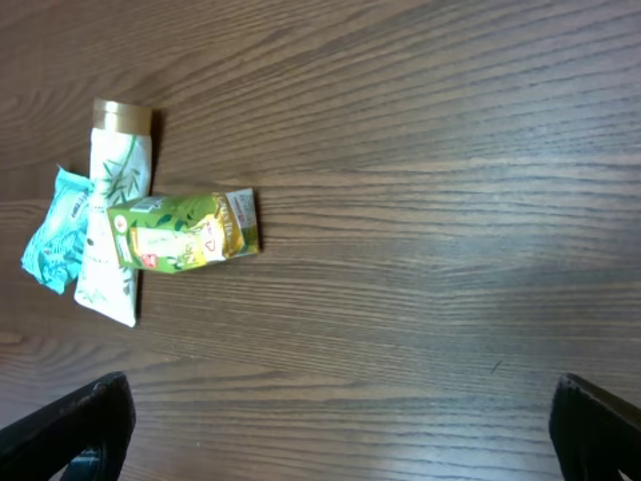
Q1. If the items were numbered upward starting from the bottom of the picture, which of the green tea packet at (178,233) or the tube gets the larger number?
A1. The tube.

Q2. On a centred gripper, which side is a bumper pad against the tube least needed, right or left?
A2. Right.

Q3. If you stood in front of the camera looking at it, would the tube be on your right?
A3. Yes.

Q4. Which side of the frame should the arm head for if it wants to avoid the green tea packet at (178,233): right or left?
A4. Right.

